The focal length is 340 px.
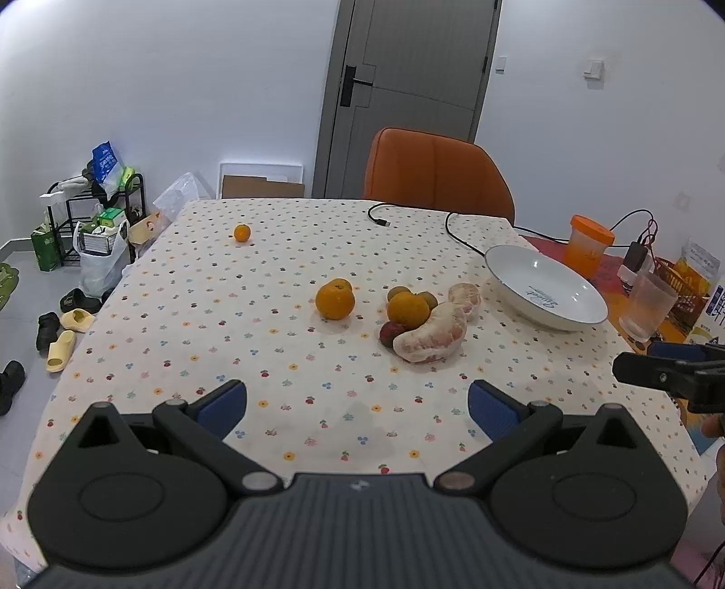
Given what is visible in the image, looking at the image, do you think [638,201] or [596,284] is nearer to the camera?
[596,284]

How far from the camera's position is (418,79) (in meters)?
1.460

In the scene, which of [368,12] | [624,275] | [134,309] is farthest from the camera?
[368,12]

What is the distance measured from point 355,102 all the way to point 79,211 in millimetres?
1693

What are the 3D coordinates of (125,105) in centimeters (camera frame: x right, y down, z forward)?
(-123.2, -103.8, 122.4)

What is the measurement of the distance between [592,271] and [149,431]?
0.712 metres

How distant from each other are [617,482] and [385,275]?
382 mm

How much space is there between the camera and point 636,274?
0.590m

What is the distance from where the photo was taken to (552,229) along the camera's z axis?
46.12 inches

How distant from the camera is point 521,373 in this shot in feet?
1.009

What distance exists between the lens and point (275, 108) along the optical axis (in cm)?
145.1

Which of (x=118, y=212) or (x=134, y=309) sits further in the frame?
(x=118, y=212)

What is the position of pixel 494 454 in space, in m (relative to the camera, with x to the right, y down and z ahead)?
(0.031, 0.035, 0.068)

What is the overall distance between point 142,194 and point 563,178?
2032 millimetres

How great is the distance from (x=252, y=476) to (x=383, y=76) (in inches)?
71.35

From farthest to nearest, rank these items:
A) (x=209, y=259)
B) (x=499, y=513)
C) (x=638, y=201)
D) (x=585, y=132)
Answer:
(x=585, y=132)
(x=638, y=201)
(x=209, y=259)
(x=499, y=513)

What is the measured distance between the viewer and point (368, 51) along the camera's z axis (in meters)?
1.338

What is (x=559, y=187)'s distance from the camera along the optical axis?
1.109 metres

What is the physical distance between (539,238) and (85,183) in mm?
2020

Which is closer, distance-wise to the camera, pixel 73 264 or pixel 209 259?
pixel 209 259

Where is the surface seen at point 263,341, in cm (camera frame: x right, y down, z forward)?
(-8.6, 3.5, 29.4)

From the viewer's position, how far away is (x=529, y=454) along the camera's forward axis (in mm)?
70

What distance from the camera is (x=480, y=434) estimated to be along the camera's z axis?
0.239 metres
